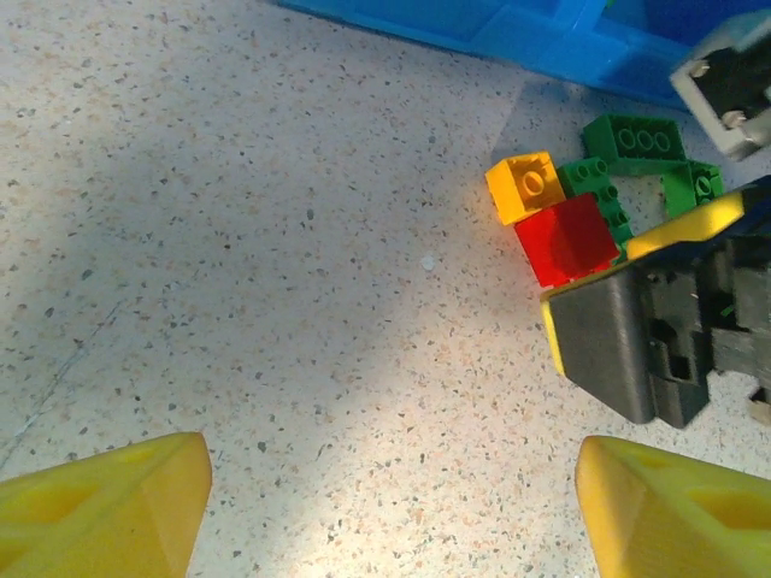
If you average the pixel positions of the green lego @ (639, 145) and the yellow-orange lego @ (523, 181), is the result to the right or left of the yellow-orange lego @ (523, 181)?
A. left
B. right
B
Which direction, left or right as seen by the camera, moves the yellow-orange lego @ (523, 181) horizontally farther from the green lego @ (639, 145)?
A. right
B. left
B
